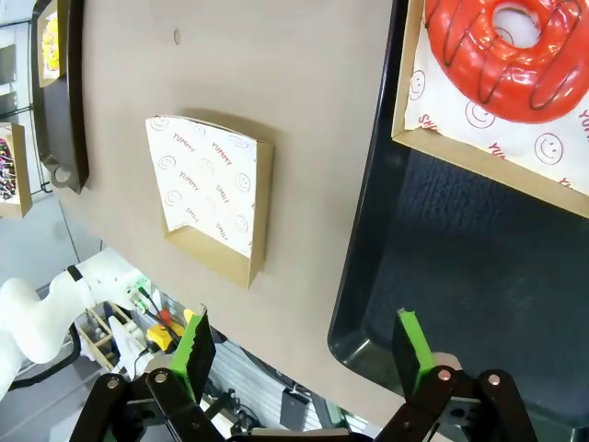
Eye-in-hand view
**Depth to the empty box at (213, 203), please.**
It's about 333 millimeters away.

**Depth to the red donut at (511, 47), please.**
It's about 113 millimeters away.

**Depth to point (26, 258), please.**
It's about 3087 millimeters away.

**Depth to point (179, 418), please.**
It's about 72 millimeters away.

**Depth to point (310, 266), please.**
It's about 290 millimeters away.

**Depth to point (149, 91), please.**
It's about 328 millimeters away.

